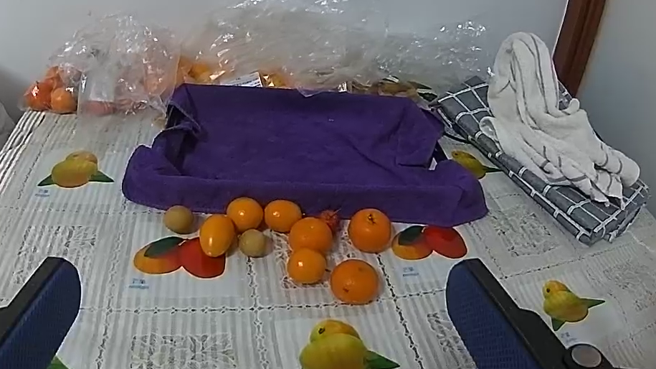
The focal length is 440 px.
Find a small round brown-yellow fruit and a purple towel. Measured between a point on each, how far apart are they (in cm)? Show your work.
Small round brown-yellow fruit: at (177, 219), depth: about 40.6 cm
Purple towel: at (325, 151), depth: about 53.7 cm
Gap in the image plane: about 16.7 cm
Depth gap = 53.7 - 40.6 = 13.1 cm
Straight-line distance = sqrt(gap in the image plane^2 + depth gap^2) = sqrt(16.7^2 + 13.1^2) = 21.2 cm
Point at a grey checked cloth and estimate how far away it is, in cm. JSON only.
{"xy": [587, 219], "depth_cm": 41.0}
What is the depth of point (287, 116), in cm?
59.9
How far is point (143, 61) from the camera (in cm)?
58.1
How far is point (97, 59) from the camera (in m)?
0.565
